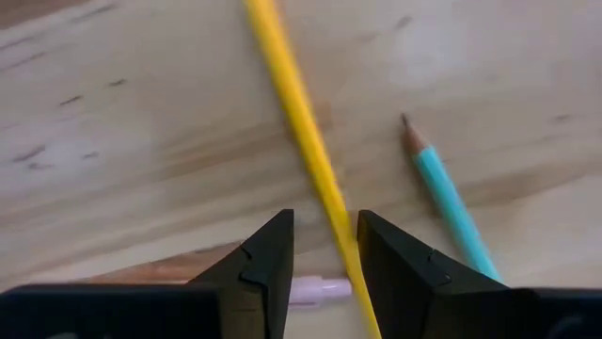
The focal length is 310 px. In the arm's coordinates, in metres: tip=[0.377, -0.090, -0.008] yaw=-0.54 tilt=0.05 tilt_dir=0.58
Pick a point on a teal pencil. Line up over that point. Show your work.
Teal pencil: at (427, 160)
Where the gripper would land: (330, 223)
Offset right in the image ≈ 0.031 m
Offset up in the image ≈ 0.024 m
Image right, in the arm's axes = (cos(yaw), sin(yaw)) = (cos(-0.54), sin(-0.54)) = (0.858, -0.514)
Image up, in the arm's axes = (-sin(yaw), cos(yaw)) = (0.514, 0.858)
Move = offset right * image right + offset up * image up = 0.031 * (0.858, -0.514) + 0.024 * (0.514, 0.858) = (0.039, 0.005) m
Goal = tip + move = (0.377, -0.090) + (0.039, 0.005) = (0.416, -0.085) m
Distance to move = sqrt(0.039^2 + 0.005^2) = 0.039 m
Already lined up (within 0.02 m)? 0.039 >= 0.02, so no
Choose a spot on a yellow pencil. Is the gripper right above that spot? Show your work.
Yellow pencil: at (270, 34)
Where the gripper would land: (330, 223)
Offset right in the image ≈ -0.021 m
Offset up in the image ≈ 0.063 m
Image right, in the arm's axes = (cos(yaw), sin(yaw)) = (cos(-0.54), sin(-0.54)) = (0.858, -0.514)
Image up, in the arm's axes = (-sin(yaw), cos(yaw)) = (0.514, 0.858)
Move = offset right * image right + offset up * image up = -0.021 * (0.858, -0.514) + 0.063 * (0.514, 0.858) = (0.014, 0.065) m
Goal = tip + move = (0.377, -0.090) + (0.014, 0.065) = (0.391, -0.025) m
Distance to move = sqrt(0.014^2 + 0.065^2) = 0.066 m
Lined up (within 0.02 m)? 0.066 >= 0.02, so no
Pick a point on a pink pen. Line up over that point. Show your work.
Pink pen: at (314, 290)
Where the gripper would land: (330, 223)
Offset right in the image ≈ -0.006 m
Offset up in the image ≈ -0.028 m
Image right, in the arm's axes = (cos(yaw), sin(yaw)) = (cos(-0.54), sin(-0.54)) = (0.858, -0.514)
Image up, in the arm's axes = (-sin(yaw), cos(yaw)) = (0.514, 0.858)
Move = offset right * image right + offset up * image up = -0.006 * (0.858, -0.514) + (-0.028) * (0.514, 0.858) = (-0.020, -0.021) m
Goal = tip + move = (0.377, -0.090) + (-0.020, -0.021) = (0.357, -0.111) m
Distance to move = sqrt((-0.020)^2 + (-0.021)^2) = 0.029 m
Already lined up (within 0.02 m)? 0.029 >= 0.02, so no
